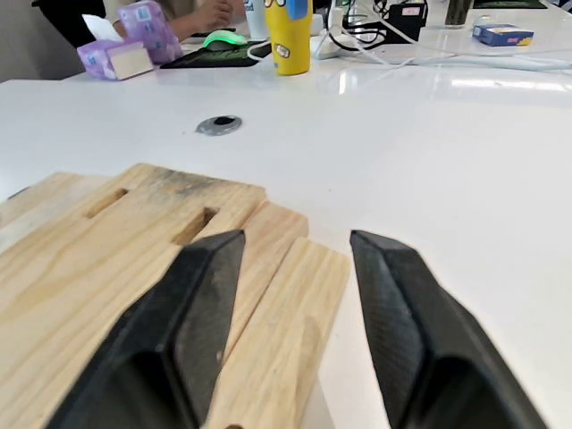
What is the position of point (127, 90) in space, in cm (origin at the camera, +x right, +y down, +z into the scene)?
(-31.5, -26.7, 52.8)

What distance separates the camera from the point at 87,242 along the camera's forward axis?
0.173 metres

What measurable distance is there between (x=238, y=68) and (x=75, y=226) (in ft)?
1.724

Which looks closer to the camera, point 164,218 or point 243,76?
point 164,218

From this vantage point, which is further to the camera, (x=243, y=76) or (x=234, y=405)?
(x=243, y=76)

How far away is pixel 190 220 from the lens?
18.1 centimetres

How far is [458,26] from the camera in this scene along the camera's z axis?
68.5cm

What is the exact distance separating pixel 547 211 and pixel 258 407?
0.226 m

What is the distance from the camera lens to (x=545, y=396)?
11.3 cm

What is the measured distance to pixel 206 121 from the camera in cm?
36.5

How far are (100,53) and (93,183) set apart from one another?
52.7cm

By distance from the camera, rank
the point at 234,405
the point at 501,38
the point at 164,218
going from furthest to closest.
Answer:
1. the point at 501,38
2. the point at 164,218
3. the point at 234,405

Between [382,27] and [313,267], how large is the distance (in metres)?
0.699

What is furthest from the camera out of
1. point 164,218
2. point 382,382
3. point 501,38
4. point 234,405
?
point 501,38

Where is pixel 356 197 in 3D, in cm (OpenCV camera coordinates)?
(5.5, -2.6, 22.2)

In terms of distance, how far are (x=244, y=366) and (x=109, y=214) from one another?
0.495 feet

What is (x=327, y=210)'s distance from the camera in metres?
0.213

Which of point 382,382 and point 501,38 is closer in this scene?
point 382,382

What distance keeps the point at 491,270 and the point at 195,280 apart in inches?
6.73

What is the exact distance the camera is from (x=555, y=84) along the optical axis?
0.361 m

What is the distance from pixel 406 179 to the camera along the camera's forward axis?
233 mm

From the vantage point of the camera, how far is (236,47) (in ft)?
2.422

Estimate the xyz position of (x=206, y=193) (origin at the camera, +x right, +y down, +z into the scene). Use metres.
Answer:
(-0.061, -0.026, 0.201)
